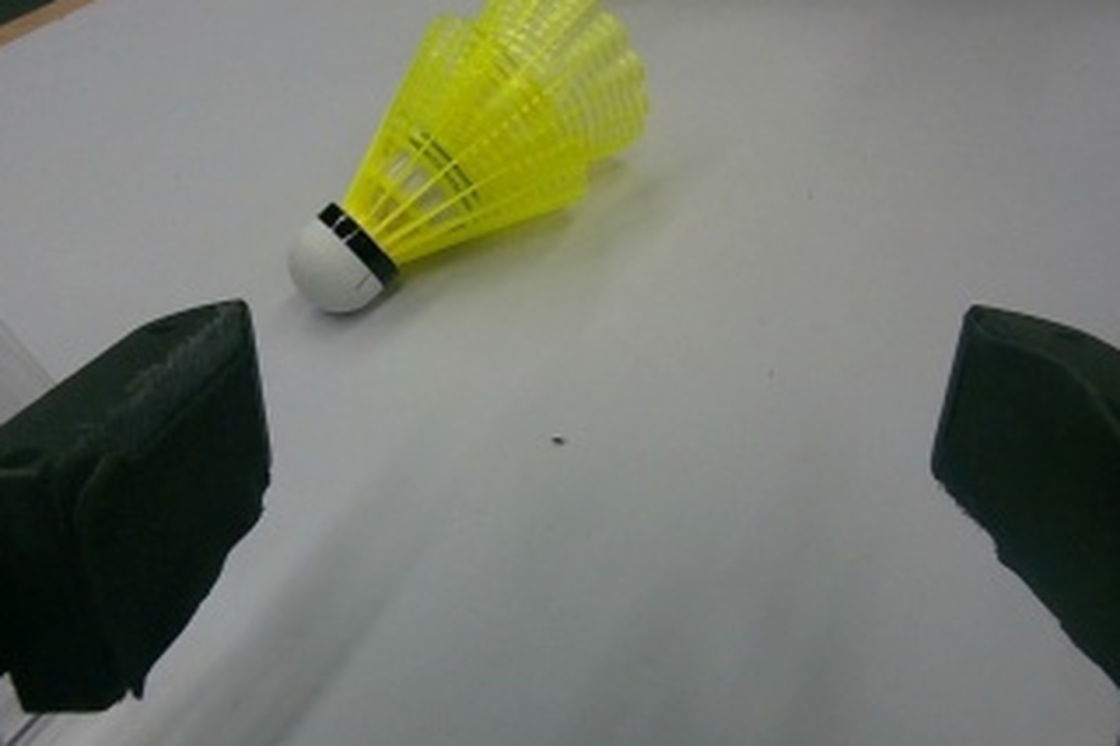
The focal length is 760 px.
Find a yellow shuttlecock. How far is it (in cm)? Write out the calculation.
Pixel: (519, 99)
Endpoints: (315, 300), (605, 10)
Apparent span = sqrt((605 - 315)^2 + (300 - 10)^2) = 410 px
Physical span ≈ 11.7 cm
Depth = focal length * physical span / apparent span = 760 * 11.7 / 410 = 21.7 cm
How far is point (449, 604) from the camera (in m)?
0.154
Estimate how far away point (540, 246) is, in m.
0.228
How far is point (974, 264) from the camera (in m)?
0.203
